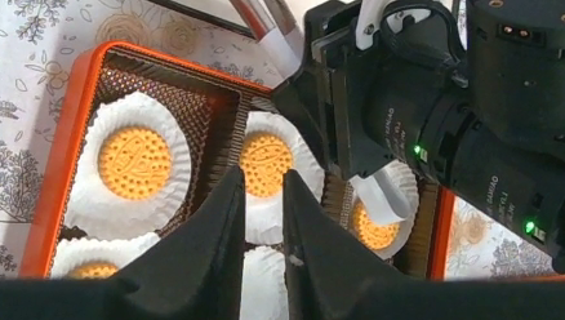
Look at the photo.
> What is the depth value of point 294,165?
44.2 cm
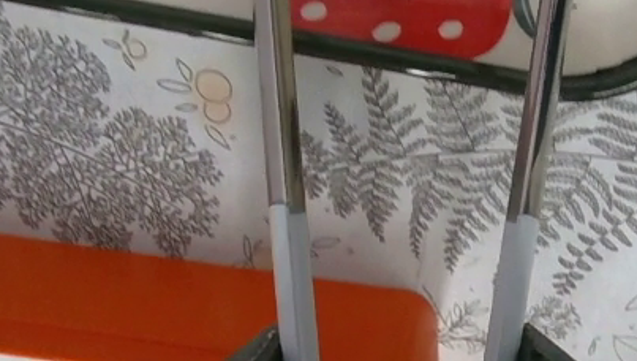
> What is the depth value of point 399,136?
21.2 cm
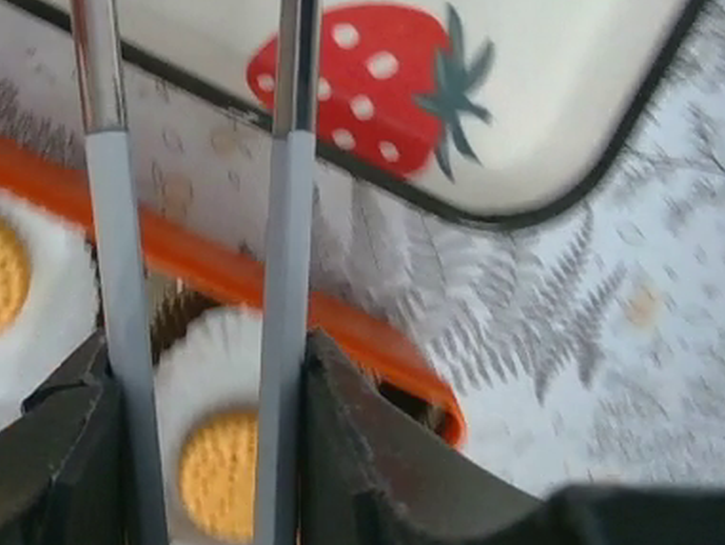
> What is the depth value of point 54,467?
7.9 cm
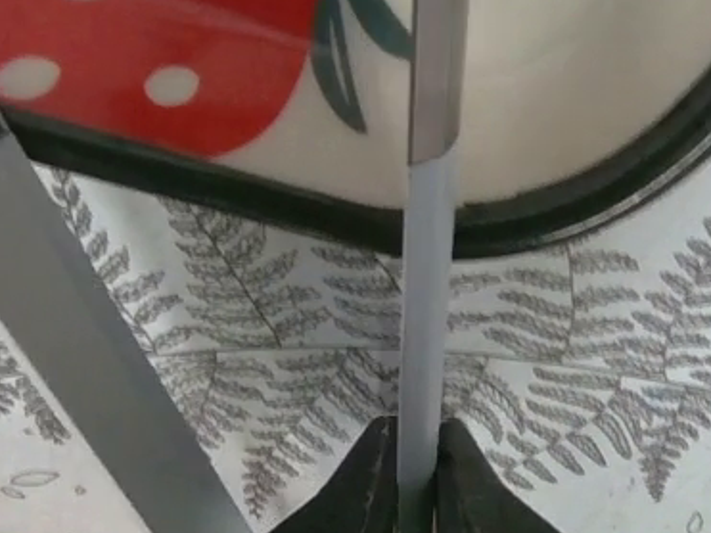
> What is the depth value of point 581,142?
11.7 cm
